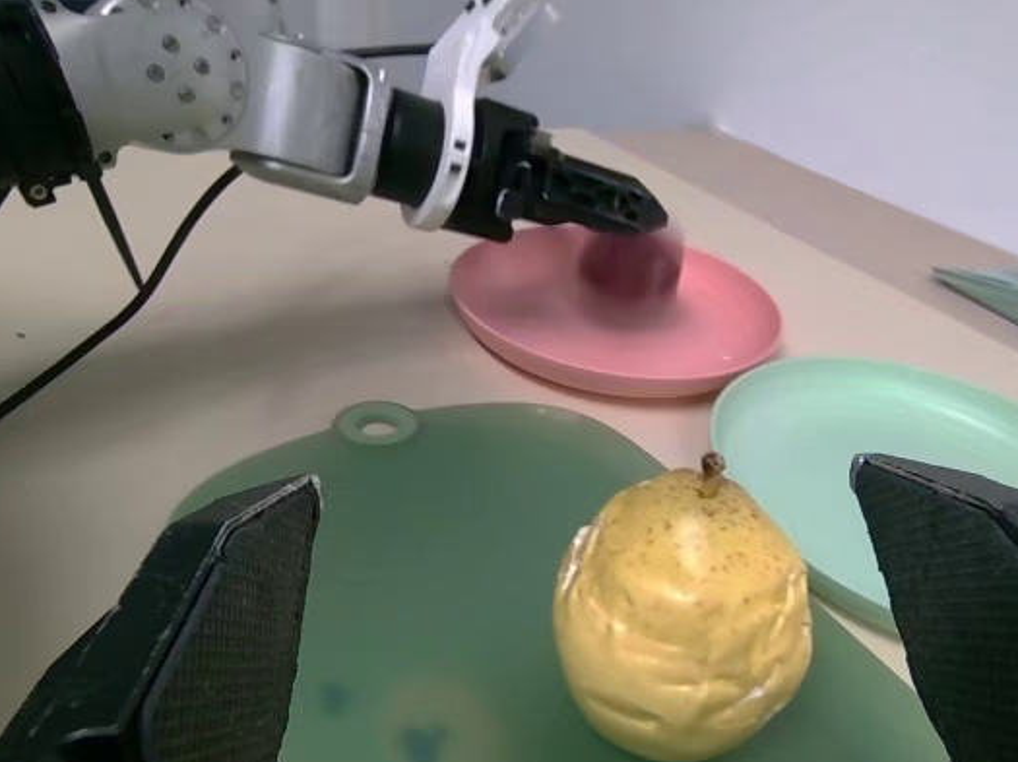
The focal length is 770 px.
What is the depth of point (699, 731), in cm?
19.3
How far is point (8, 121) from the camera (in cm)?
24.8
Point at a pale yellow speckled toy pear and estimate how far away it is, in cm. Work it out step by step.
Pixel: (683, 605)
Opposite edges: (596, 518), (765, 724)
Span in pixels = sqrt((765 - 596)^2 + (724 - 518)^2) = 266 px
True span: about 6.8 cm
Distance from the camera = focal length * true span / span in pixels = 770 * 6.8 / 266 = 19.7 cm
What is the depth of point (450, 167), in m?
0.338
